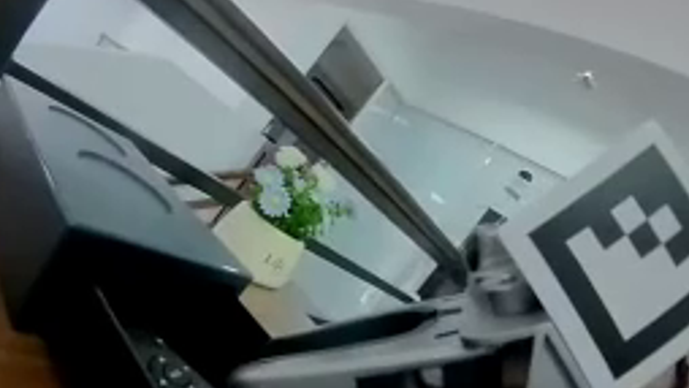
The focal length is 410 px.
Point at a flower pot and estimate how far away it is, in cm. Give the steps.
Location: (261, 248)
Endpoints: (221, 221), (292, 271)
Size in the image = √((292 − 221)² + (271 − 221)²) = 87 px
Physical size ≈ 11.7 cm
Distance = focal length × physical size / size in the image = 410 × 11.7 / 87 = 55.1 cm
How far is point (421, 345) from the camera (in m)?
0.13
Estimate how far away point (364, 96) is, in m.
4.12
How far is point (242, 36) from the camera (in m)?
0.54
